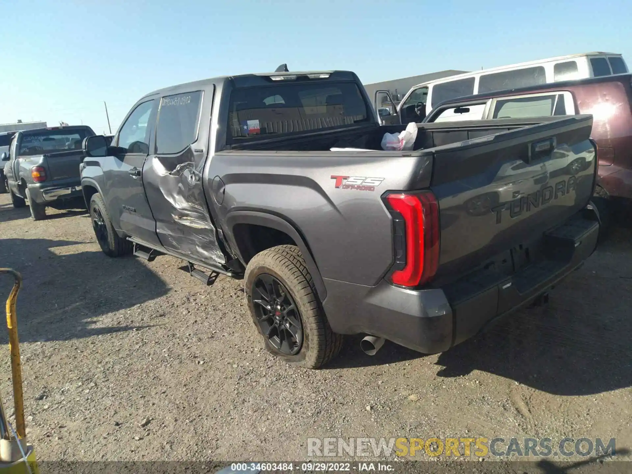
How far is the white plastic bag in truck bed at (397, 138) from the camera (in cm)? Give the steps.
Edges: (383, 136), (416, 136)
True size ≈ 29.2 cm
Size in the image = 416 − 383 = 33 px
Focal length ≈ 470 px
Depth = focal length × true size / size in the image = 470 × 29.2 / 33 = 415.9 cm
